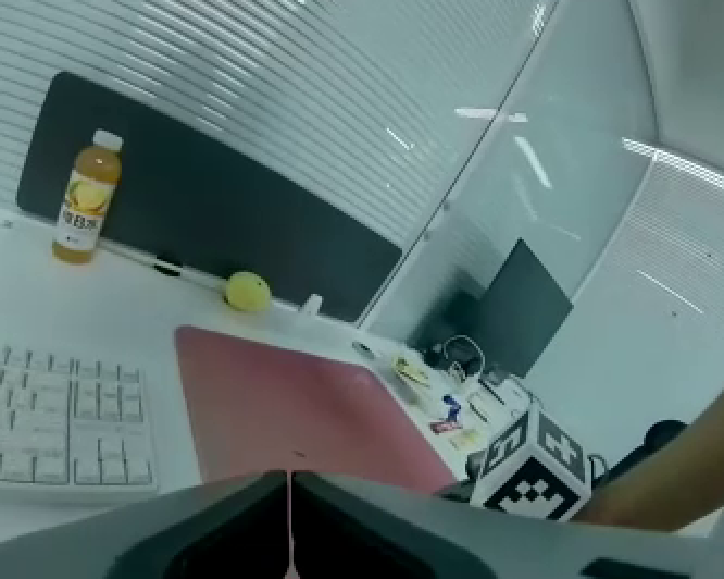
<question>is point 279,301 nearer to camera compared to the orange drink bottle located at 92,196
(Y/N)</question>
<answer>N</answer>
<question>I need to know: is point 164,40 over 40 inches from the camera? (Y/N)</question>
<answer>N</answer>
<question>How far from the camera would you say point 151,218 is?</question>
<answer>48.9 centimetres</answer>
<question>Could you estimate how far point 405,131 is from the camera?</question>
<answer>72.8 centimetres</answer>
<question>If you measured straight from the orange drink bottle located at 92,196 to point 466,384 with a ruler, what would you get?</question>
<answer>88.6 centimetres</answer>
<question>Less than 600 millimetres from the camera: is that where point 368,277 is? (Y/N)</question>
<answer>N</answer>
